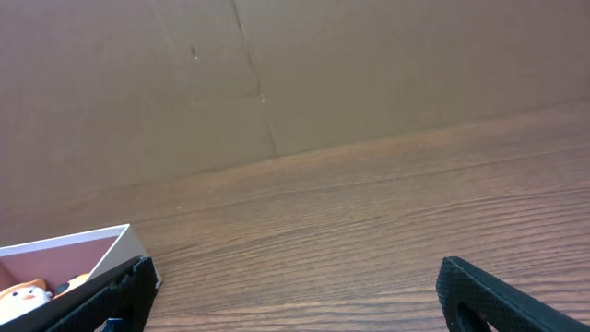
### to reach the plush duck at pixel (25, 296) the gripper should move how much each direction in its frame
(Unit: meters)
Relative to the jaws and in their own frame, the plush duck at pixel (25, 296) is 0.310 m left, 0.210 m down and 0.175 m forward.

